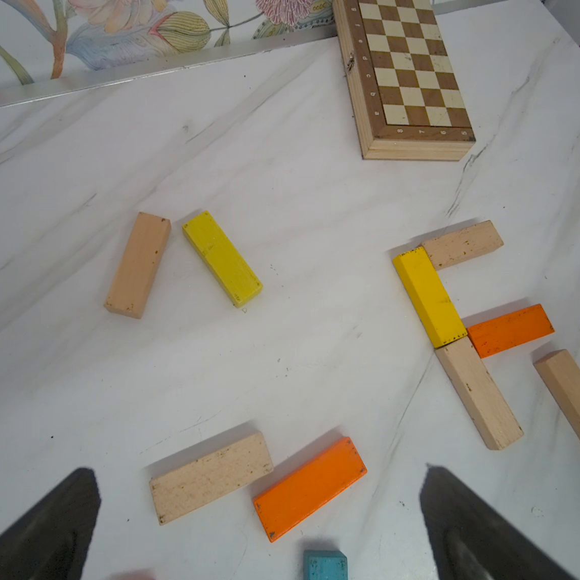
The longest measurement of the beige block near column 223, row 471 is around 8.8cm.
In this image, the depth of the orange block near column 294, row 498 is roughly 25.5cm.
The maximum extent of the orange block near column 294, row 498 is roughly 8.8cm.
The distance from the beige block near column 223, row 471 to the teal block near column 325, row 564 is 9.4cm.
